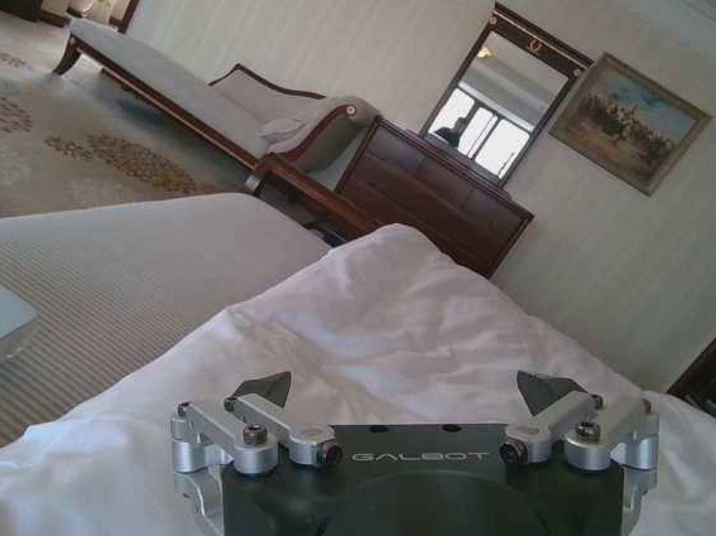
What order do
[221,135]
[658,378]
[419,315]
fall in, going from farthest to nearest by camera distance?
[658,378] > [221,135] > [419,315]

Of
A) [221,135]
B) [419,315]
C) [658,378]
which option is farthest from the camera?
[658,378]

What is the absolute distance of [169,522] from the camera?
0.298 meters

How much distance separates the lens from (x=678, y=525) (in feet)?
2.455

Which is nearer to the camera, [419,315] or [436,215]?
[419,315]

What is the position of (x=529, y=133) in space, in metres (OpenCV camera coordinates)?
(1.166, -0.918, 3.330)

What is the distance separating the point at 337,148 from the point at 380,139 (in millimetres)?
330

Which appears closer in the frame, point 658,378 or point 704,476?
point 704,476

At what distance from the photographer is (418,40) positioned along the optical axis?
134.43 inches

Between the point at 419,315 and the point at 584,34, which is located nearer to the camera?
the point at 419,315

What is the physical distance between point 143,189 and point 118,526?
2.375m

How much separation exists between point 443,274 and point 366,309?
566 mm

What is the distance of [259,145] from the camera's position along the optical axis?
9.965 ft

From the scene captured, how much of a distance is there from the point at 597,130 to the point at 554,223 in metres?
0.676

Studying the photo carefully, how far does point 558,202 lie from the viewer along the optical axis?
11.177 feet

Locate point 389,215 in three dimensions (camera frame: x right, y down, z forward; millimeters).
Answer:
(204, -340, 3196)

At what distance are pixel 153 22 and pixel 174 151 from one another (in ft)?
4.417

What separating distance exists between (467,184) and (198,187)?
5.224 ft

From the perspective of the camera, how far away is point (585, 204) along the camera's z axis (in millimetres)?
3369

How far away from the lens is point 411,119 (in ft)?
11.567

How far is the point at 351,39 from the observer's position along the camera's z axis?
138.31 inches

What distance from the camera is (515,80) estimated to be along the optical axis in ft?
10.760

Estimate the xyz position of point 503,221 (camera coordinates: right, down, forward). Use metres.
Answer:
(0.897, -0.288, 3.044)
